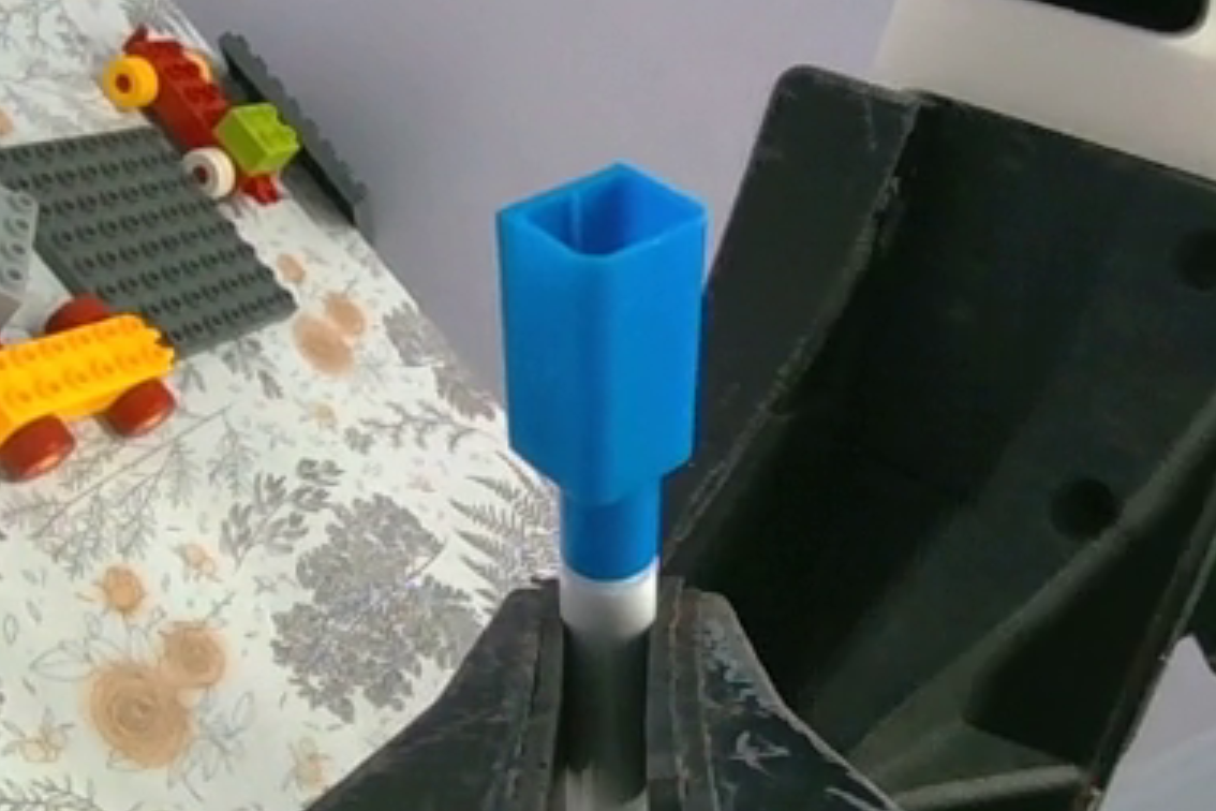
How far away from the viewer does the blue cap sit?
A. 2.5 centimetres
B. 5.3 centimetres
C. 11.1 centimetres
C
Please work out how wide the blue cap is.
1.5 centimetres
Okay, and how long is the blue cap?
A. 3.5 centimetres
B. 1.6 centimetres
A
